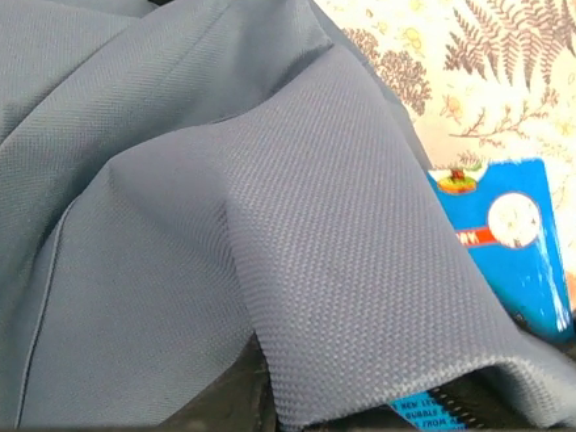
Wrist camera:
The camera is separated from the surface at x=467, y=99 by 43.3cm.
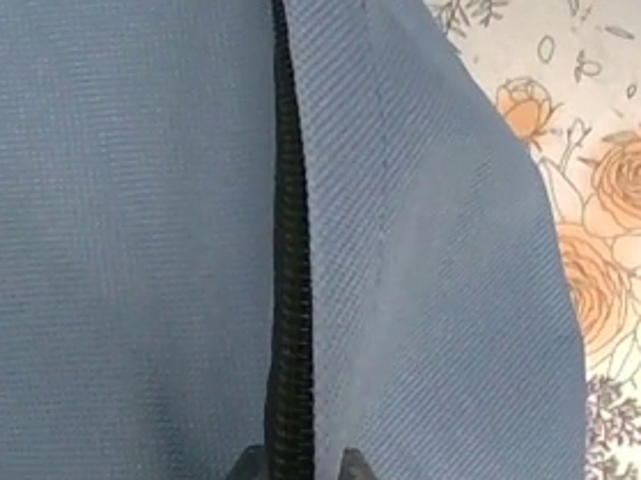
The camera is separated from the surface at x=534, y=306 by 19.8cm.
